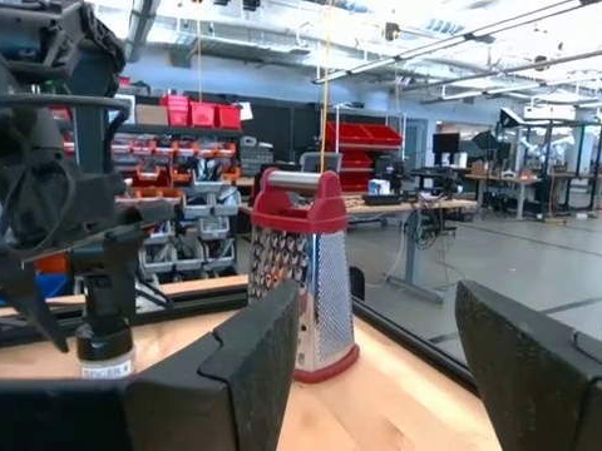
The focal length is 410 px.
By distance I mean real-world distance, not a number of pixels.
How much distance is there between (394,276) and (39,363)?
3247mm

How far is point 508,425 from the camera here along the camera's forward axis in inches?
3.00

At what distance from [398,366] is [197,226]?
1.897 m

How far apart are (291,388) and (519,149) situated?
608.1 centimetres

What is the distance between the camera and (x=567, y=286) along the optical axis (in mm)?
3295

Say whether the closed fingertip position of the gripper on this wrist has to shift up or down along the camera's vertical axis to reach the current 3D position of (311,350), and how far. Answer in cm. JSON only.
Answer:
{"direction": "down", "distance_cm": 12.9}

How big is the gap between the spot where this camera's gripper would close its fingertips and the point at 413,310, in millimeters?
2974

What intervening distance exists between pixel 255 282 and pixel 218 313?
18.9 centimetres

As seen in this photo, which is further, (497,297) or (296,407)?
(296,407)

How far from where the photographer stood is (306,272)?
1.553 feet

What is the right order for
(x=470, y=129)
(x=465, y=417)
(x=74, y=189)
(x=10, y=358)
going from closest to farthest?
(x=74, y=189), (x=465, y=417), (x=10, y=358), (x=470, y=129)

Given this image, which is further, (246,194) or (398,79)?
(398,79)

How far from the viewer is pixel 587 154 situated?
5.371 meters

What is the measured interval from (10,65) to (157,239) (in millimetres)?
1956

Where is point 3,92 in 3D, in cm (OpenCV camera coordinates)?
(-18.4, -8.3, 26.8)

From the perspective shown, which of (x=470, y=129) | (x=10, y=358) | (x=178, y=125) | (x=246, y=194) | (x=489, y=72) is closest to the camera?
(x=10, y=358)

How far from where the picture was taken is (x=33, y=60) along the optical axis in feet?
1.094

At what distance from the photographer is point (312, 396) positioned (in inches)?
17.82

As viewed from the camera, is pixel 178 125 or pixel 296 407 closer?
pixel 296 407

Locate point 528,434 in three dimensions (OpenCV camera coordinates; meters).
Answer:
(0.041, 0.038, 0.069)

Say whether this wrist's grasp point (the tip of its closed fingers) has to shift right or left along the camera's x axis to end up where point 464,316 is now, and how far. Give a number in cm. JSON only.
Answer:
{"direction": "right", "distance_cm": 2.0}

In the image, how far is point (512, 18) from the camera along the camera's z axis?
425.3 centimetres

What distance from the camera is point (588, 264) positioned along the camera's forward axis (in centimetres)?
388.4

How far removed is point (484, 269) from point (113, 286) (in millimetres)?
3899

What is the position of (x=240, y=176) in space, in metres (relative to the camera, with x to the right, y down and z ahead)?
(-0.348, -0.289, 2.411)

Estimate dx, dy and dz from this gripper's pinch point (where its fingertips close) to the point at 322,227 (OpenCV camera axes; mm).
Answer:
(6, -17, 359)

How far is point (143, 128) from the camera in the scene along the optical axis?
2.119 metres
